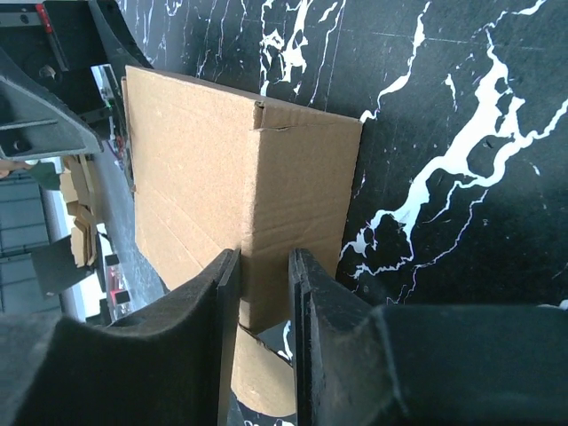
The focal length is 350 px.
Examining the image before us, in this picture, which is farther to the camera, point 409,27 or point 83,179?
point 83,179

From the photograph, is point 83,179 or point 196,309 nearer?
point 196,309

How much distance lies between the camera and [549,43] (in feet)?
0.289

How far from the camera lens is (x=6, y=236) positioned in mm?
2286

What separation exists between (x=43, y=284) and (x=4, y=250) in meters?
1.183

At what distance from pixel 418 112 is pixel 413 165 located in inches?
0.74

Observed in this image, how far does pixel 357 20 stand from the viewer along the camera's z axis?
137 mm

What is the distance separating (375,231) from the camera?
14.8 centimetres

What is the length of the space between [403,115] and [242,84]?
12.3 centimetres

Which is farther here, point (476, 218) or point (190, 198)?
point (190, 198)

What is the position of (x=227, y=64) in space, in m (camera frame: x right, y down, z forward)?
(-0.038, -0.100, 0.229)

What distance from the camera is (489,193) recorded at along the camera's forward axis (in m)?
0.106

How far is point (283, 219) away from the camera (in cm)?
13.7

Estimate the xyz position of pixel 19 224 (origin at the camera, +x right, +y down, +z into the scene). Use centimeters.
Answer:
(-179.6, 5.9, 234.2)

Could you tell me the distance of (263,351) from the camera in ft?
0.481

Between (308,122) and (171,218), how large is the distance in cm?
12.0

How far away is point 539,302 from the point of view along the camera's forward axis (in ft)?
0.328

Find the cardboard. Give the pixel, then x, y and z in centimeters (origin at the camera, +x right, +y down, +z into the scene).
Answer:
(223,169), at (-2.5, -1.9, 14.5)
